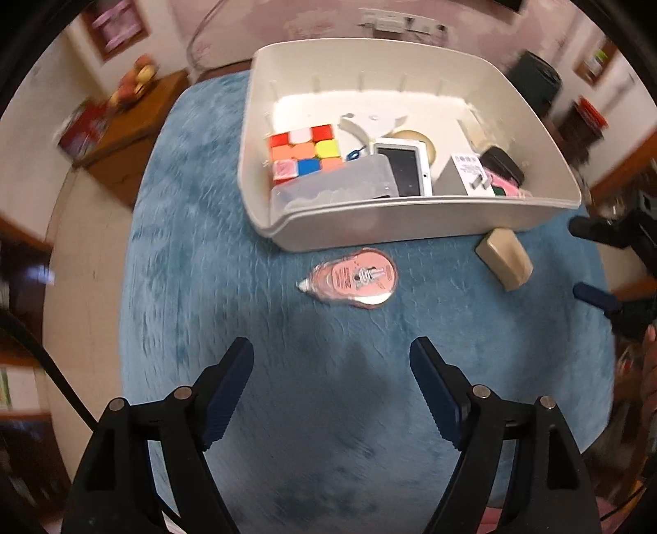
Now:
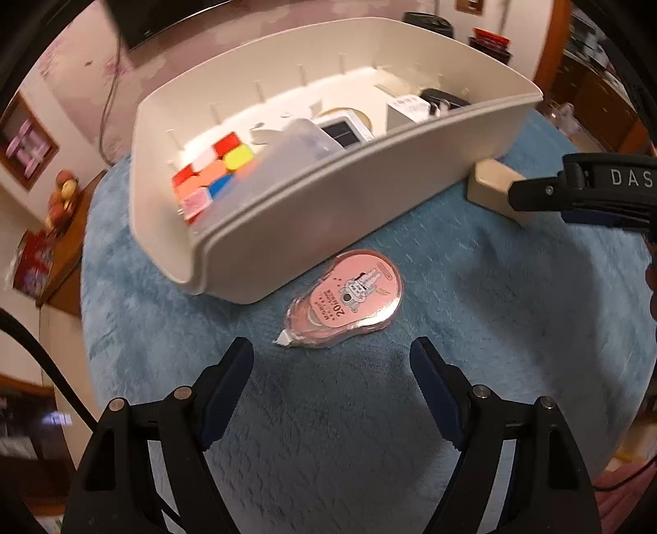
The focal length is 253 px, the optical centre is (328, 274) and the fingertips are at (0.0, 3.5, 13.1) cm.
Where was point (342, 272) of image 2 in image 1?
[361, 260]
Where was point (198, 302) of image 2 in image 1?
[251, 232]
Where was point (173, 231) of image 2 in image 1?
[259, 181]
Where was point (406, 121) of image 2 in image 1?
[457, 179]
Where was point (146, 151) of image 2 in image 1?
[254, 100]
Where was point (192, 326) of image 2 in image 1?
[238, 248]
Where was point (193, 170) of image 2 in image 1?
[289, 140]
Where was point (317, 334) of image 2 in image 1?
[327, 292]
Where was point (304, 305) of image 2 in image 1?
[327, 269]
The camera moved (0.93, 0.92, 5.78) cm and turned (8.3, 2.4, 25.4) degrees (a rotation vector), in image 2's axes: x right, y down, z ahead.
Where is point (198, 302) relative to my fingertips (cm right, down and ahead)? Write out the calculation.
Match in image 1: (251, 232)
Lens distortion: too large to triangulate
Estimated depth ≈ 16.0 cm
Right of the camera ≈ -9.1 cm
Down from the camera ≈ 2.0 cm
From the fingertips = (right, down, depth) - fingertips = (-9.1, 2.0, 16.0) - (0.0, 3.5, 13.1) = (-9.1, -1.5, 2.9) cm
If I closed now, would that point be between the fingertips? no
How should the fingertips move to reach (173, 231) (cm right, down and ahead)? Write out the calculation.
Match in image 1: (259, 181)
Lens distortion: too large to triangulate
Estimated depth ≈ 12.2 cm
Right of the camera ≈ -8.7 cm
Down from the camera ≈ -2.4 cm
From the fingertips = (right, down, depth) - fingertips = (-8.7, -2.4, 12.2) - (0.0, 3.5, 13.1) = (-8.7, -5.9, -0.9) cm
If I closed now, would that point be between the fingertips? no
